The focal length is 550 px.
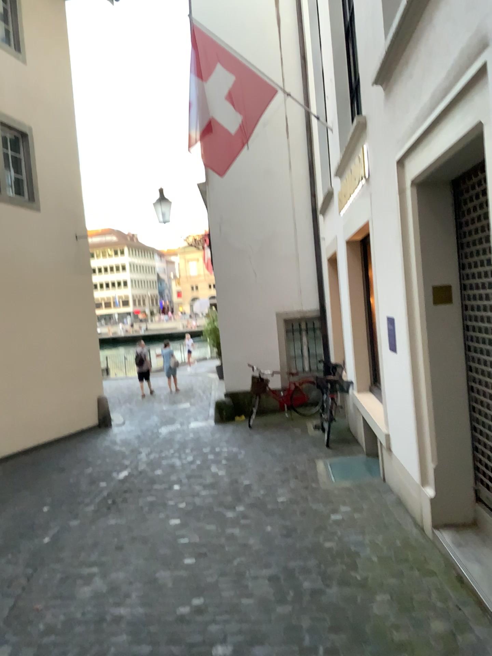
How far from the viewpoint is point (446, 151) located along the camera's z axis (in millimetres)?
2906

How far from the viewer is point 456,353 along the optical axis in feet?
11.7

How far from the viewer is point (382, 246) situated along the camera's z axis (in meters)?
4.19

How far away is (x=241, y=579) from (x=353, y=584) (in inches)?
27.8

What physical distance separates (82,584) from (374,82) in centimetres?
403

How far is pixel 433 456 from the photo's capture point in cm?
375

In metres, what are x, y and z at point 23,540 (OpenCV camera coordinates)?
(-1.74, 1.72, 4.30)

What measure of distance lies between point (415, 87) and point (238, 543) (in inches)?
127

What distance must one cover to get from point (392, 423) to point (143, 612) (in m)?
2.21

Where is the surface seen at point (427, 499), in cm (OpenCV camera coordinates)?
(124, 121, 372)

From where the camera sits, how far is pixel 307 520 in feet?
14.5

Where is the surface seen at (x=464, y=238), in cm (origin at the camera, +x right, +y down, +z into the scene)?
(140, -53, 352)

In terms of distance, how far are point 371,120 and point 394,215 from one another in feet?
3.58

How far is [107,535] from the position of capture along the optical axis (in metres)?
4.29

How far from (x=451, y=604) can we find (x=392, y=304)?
1.97 meters

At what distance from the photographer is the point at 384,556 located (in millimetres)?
3600

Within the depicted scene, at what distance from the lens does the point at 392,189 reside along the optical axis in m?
3.72

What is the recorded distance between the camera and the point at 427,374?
3754mm
